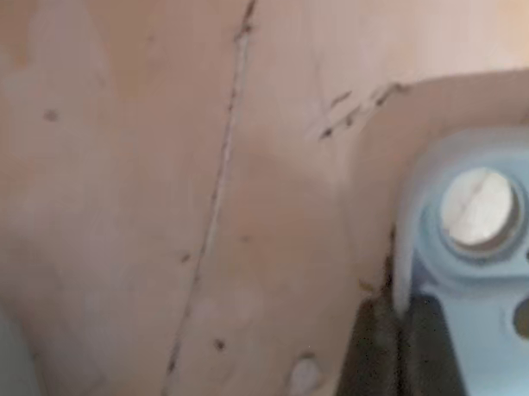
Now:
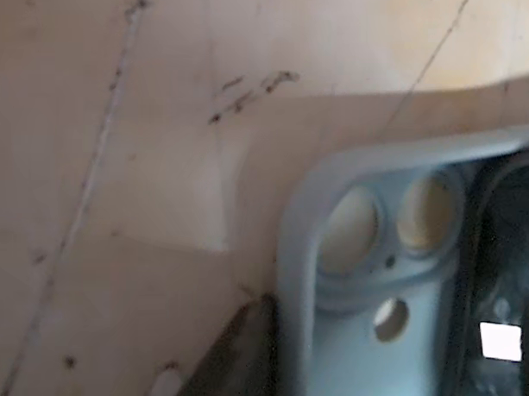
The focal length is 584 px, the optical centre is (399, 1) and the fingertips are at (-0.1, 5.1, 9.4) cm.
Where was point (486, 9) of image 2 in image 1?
out of view
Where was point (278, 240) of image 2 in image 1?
[394, 239]
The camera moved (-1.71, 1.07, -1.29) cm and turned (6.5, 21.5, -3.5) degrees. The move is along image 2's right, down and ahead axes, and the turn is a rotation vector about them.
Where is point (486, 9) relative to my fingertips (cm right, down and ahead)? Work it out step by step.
Match in image 1: out of view, so can't triangulate
Depth ≈ 12.2 cm
Right of the camera = (x - centre x) * depth / focal length = (486 - 399) * 12.2 / 584 = 1.8 cm
Down from the camera = (y - centre y) * depth / focal length = (9 - 1) * 12.2 / 584 = 0.2 cm
Offset = (right, down, depth) - fingertips = (1.8, 0.2, 12.2) - (-0.1, 5.1, 9.4) = (1.9, -4.9, 2.8) cm
Between the fingers? no
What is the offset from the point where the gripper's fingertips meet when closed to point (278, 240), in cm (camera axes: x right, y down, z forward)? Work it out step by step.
Match in image 1: (394, 239)
Lens distortion: small
With the camera's turn undone = (394, 239) rotated by (-6.5, -21.5, 3.5) degrees = (136, 338)
Shift in x = 136 - 278 = -142 px
Pixels from centre = 136 - 399 = -263 px
Depth = (focal length * move right - pixels from centre * move ahead) / shift = (584 * (-1.71) - (-263) * (-1.29)) / (-142) = (-998.64 - 339.27) / (-142) = -1337.91 / (-142) = 9.4 cm
Right of the camera ≈ -2.0 cm
Down from the camera ≈ 3.6 cm
Offset = (right, down, depth) - fingertips = (-2.0, 3.6, 9.4) - (-0.1, 5.1, 9.4) = (-1.9, -1.5, 0.0) cm
Between the fingers? maybe
